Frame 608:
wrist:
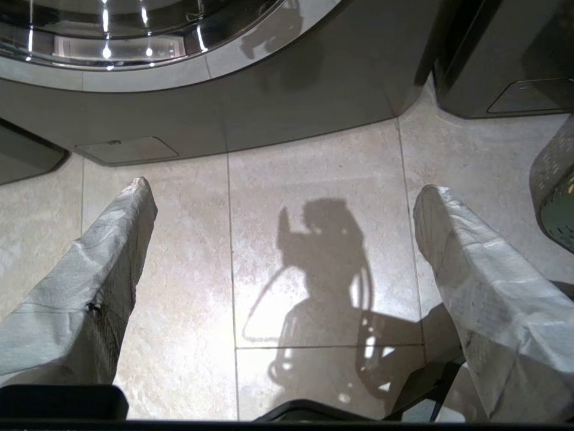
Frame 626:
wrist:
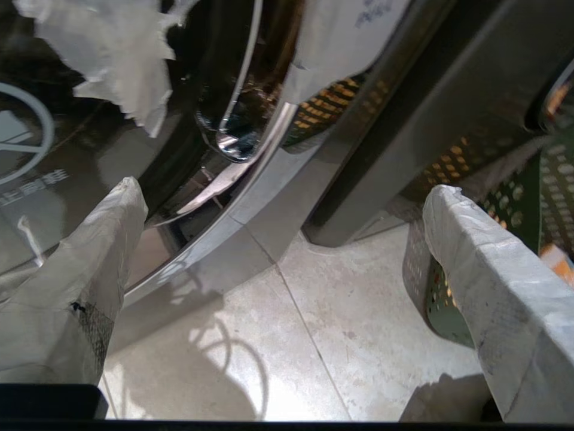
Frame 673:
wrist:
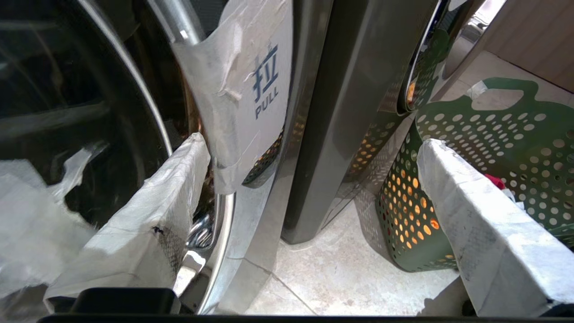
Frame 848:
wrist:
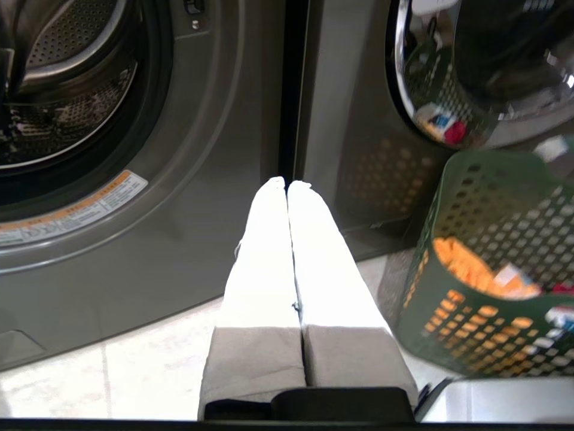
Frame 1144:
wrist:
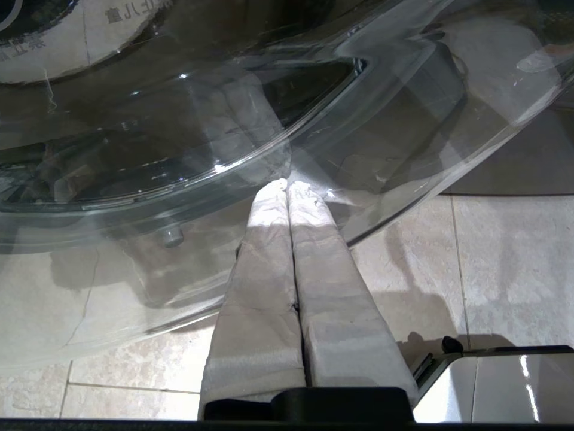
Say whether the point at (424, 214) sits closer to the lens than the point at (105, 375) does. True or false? false
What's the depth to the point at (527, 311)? 73.0 cm
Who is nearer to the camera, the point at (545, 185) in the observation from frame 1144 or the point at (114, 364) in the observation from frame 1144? the point at (114, 364) in the observation from frame 1144
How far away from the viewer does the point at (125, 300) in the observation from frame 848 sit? 64.7 cm
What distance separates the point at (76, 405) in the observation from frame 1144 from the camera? 58.4 cm
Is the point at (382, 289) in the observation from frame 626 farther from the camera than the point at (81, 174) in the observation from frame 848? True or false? true
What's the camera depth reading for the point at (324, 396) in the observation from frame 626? 64.5 cm
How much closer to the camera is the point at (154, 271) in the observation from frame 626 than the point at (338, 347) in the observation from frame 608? 35.1 cm
